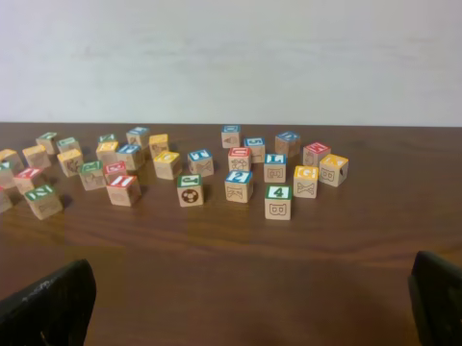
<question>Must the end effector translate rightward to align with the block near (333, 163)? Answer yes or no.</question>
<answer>yes</answer>
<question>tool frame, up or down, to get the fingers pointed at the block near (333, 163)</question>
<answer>down</answer>
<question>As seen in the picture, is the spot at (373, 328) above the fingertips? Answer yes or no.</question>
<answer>no</answer>
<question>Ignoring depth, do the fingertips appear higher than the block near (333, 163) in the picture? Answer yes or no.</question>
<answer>no</answer>
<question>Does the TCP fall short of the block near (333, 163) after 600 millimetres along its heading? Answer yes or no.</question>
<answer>no</answer>
